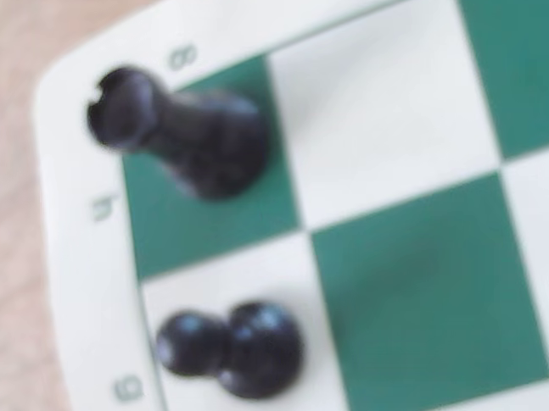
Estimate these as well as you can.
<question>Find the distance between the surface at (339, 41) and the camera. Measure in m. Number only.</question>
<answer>0.196</answer>
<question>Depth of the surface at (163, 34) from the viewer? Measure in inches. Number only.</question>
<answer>8.5</answer>
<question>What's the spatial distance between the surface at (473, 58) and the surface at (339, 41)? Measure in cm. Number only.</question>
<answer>2.7</answer>
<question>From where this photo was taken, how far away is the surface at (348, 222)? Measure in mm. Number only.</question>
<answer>189</answer>
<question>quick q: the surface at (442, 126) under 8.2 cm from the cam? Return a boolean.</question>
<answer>false</answer>
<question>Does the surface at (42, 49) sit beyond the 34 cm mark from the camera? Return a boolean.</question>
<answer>false</answer>
